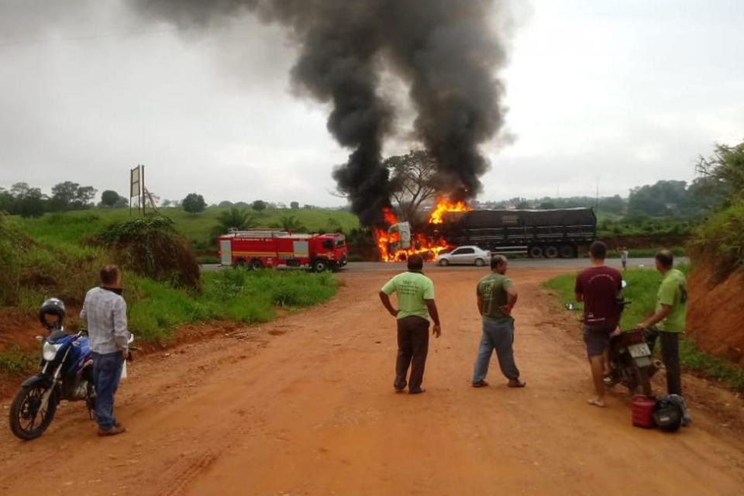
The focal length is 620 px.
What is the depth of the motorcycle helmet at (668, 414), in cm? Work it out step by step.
Edge pixels: (668, 395), (668, 431)
Physical size: about 31.3 cm
Size in the image = 431 - 395 = 36 px
Depth = focal length * physical size / size in the image = 620 * 31.3 / 36 = 539.1 cm
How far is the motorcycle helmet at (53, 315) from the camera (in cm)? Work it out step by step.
Edge pixels: (52, 297), (52, 329)
Physical size: about 31.2 cm
Size in the image = 329 - 297 = 32 px
Depth = focal length * physical size / size in the image = 620 * 31.2 / 32 = 604.5 cm
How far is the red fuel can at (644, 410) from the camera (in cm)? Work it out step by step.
Edge pixels: (643, 395), (643, 428)
Physical size: about 28.9 cm
Size in the image = 428 - 395 = 33 px
Depth = focal length * physical size / size in the image = 620 * 28.9 / 33 = 543.0 cm
